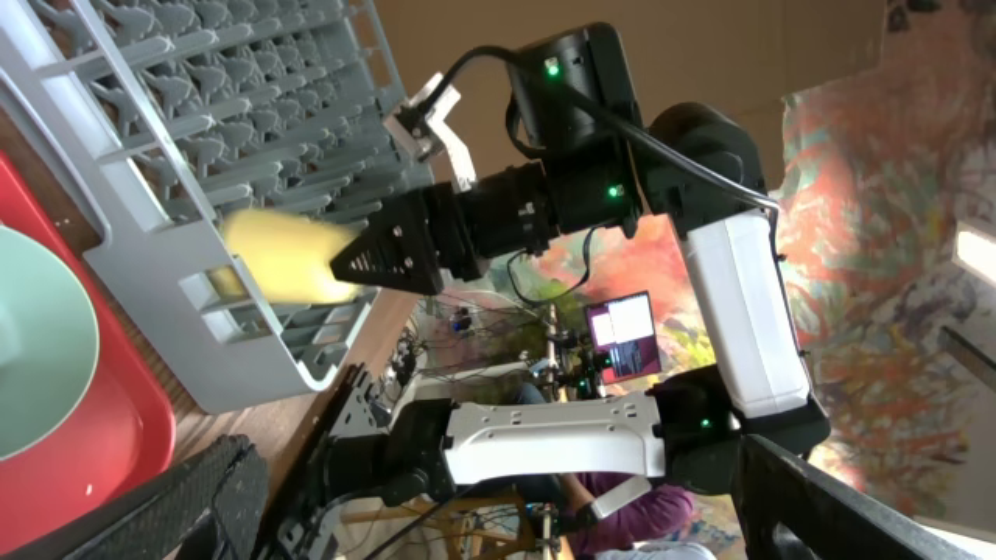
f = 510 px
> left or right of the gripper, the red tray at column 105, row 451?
Left for the red tray at column 105, row 451.
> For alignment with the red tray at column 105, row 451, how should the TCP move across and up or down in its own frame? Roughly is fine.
The gripper should go 26 cm left and 17 cm down.
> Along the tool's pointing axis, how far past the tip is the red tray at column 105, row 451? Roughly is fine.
The red tray at column 105, row 451 is 17 cm ahead.
